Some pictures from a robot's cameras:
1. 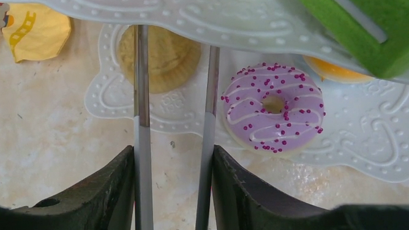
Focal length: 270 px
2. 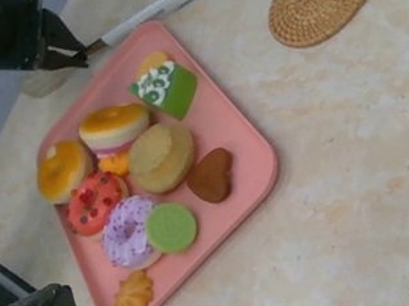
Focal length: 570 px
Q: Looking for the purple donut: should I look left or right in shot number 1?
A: right
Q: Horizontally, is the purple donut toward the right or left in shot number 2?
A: left
